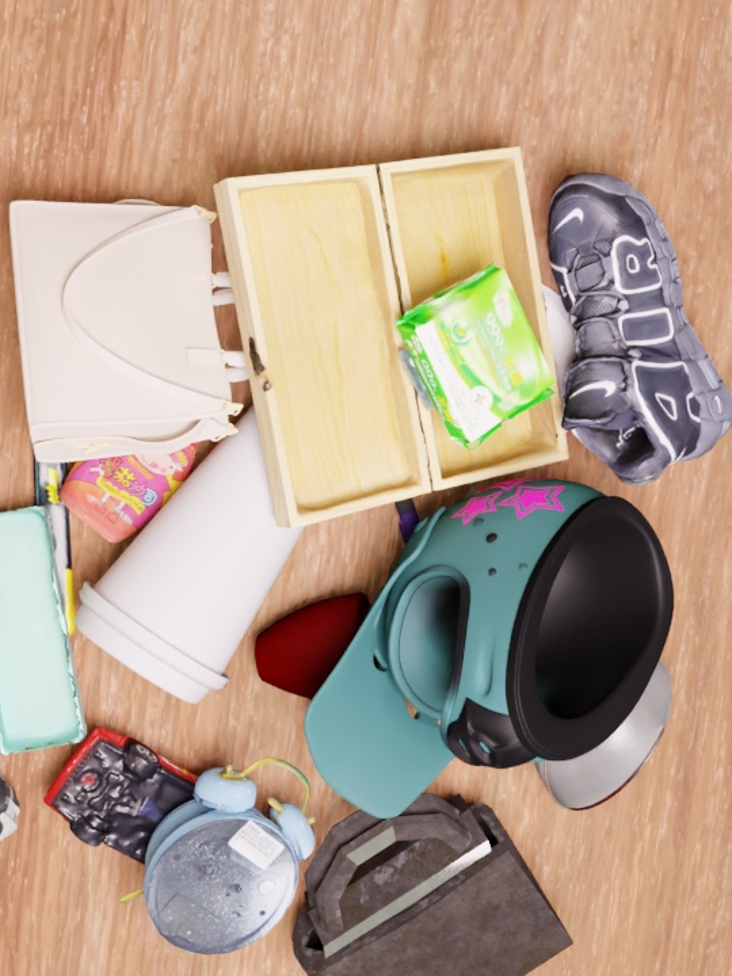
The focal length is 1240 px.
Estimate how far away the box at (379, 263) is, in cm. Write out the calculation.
Opposite edges: (364, 166), (419, 496)
Physical size across the line of sight ~ 25.2 cm
Apparent size = sqrt((419 - 364)**2 + (496 - 166)**2) = 335 px
Distance = focal length * physical size / apparent size = 1240 * 25.2 / 335 = 93.3 cm
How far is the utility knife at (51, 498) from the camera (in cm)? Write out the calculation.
Opposite edges: (58, 463), (68, 633)
Physical size across the line of sight ~ 13.3 cm
Apparent size = sqrt((68 - 58)**2 + (633 - 463)**2) = 170 px
Distance = focal length * physical size / apparent size = 1240 * 13.3 / 170 = 97.0 cm
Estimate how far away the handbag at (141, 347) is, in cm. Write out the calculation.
Opposite edges: (127, 200), (127, 455)
Physical size across the line of sight ~ 18.7 cm
Apparent size = 455 - 200 = 255 px
Distance = focal length * physical size / apparent size = 1240 * 18.7 / 255 = 90.9 cm
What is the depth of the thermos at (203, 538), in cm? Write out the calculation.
Opposite edges: (260, 436), (78, 631)
Physical size across the line of sight ~ 20.4 cm
Apparent size = sqrt((260 - 78)**2 + (631 - 436)**2) = 267 px
Distance = focal length * physical size / apparent size = 1240 * 20.4 / 267 = 94.7 cm
